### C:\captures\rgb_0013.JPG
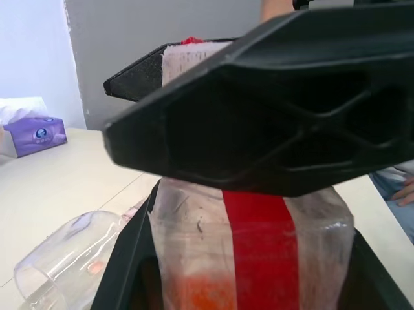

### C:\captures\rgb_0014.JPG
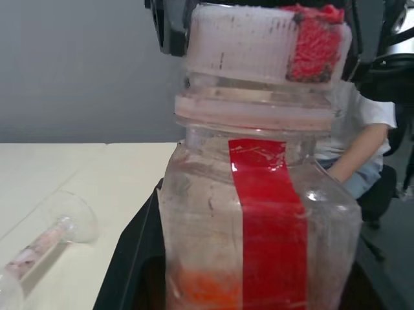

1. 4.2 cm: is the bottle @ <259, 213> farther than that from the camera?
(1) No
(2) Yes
(2) Yes
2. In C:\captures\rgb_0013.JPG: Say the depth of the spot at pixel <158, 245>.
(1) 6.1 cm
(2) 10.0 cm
(1) 6.1 cm
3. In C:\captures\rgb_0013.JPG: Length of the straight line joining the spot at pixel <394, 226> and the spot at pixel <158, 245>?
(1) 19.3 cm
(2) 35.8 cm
(2) 35.8 cm
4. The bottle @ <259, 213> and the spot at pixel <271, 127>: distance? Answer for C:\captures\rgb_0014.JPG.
2.1 cm
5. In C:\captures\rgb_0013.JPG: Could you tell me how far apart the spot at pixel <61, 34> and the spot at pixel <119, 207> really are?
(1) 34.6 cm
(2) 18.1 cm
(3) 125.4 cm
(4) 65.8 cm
(4) 65.8 cm
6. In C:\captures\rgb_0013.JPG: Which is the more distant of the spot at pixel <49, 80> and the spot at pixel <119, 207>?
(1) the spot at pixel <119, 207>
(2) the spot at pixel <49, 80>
(2) the spot at pixel <49, 80>
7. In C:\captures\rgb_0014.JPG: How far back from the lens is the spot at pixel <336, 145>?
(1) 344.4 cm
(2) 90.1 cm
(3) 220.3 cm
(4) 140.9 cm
(2) 90.1 cm
